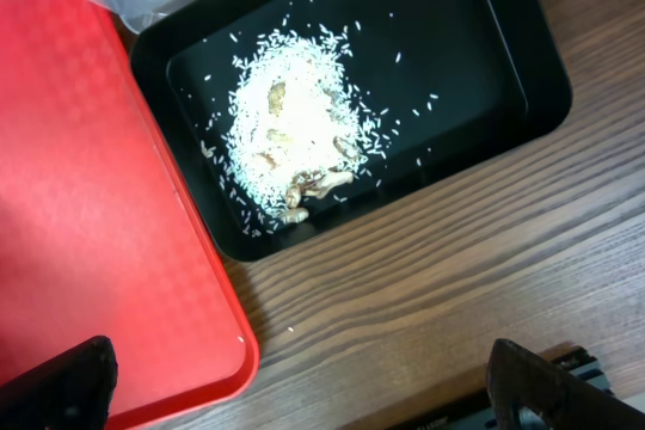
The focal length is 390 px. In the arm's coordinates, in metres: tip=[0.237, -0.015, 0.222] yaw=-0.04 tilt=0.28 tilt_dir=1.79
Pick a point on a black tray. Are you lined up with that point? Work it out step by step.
Black tray: at (475, 43)
Where the gripper would land: (322, 217)
Gap right in the picture ≈ 0.113 m
Gap up in the picture ≈ 0.132 m
Picture right, in the arm's axes = (cos(yaw), sin(yaw)) = (cos(-0.04), sin(-0.04)) = (0.999, -0.040)
Picture up, in the arm's axes = (-sin(yaw), cos(yaw)) = (0.040, 0.999)
Move = gap right * picture right + gap up * picture up = 0.113 * (0.999, -0.040) + 0.132 * (0.040, 0.999) = (0.118, 0.127) m
Target = tip + move = (0.237, -0.015) + (0.118, 0.127) = (0.355, 0.112) m
Distance to move = sqrt(0.118^2 + 0.127^2) = 0.173 m
Lined up (within 0.02 m)? 0.173 >= 0.02, so no
